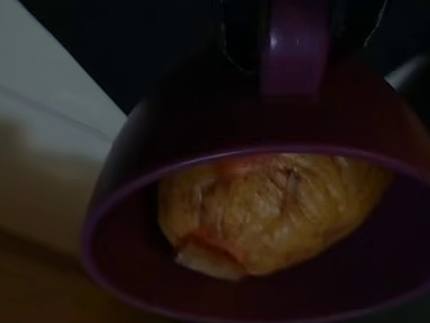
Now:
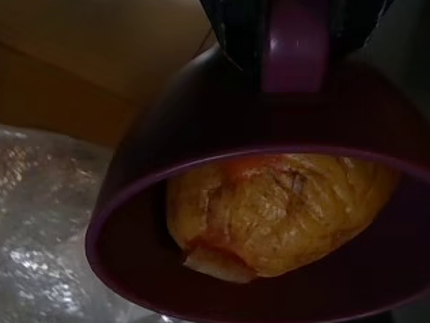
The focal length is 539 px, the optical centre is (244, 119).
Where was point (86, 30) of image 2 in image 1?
[63, 207]
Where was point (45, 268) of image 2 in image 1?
out of view
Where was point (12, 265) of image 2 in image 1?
out of view
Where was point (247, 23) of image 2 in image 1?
on the gripper
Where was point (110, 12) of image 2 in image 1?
[86, 192]
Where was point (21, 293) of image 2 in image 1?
out of view
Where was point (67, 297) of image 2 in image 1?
out of view
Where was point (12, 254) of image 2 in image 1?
out of view
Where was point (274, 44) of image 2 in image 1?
on the gripper
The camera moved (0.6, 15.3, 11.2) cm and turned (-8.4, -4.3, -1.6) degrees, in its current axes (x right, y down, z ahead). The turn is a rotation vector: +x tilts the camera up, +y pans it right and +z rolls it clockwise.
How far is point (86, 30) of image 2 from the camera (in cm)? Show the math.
In image 1: (63, 207)
Lens distortion: small
Without the rotation = (63, 207) rotated by (8.4, 4.3, 1.6) degrees = (108, 122)
Parallax in y = 122 - 30 = 92 px
Pixels from centre = 122 - 119 = 3 px
Depth = (focal length × move down - pixels from centre × move ahead) / parallax = (539 × 15.3 - 3 × 11.2) / 92 = (8246.7 - 33.6) / 92 = 8213.1 / 92 = 89.3 cm
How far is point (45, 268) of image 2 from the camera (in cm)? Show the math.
In image 1: out of view, so can't triangulate
Depth ≈ 61.1 cm
